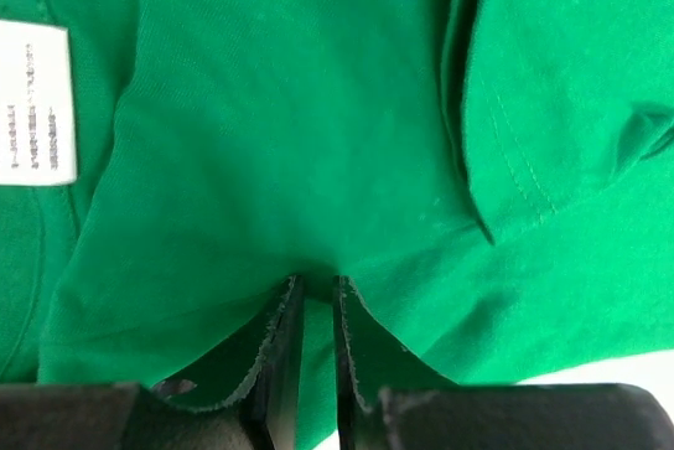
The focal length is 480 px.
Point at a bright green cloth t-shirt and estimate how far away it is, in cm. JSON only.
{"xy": [457, 103], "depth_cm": 13.4}
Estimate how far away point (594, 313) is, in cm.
19.8
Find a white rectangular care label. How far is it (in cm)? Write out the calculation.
Position in the image: (6, 71)
Endpoints: (9, 21), (9, 184)
Size in pixels = 184 - 21 = 163 px
True size ≈ 3.6 cm
Depth = focal length * true size / size in pixels = 480 * 3.6 / 163 = 10.6 cm
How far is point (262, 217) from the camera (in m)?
0.132
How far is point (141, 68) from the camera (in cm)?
10.7
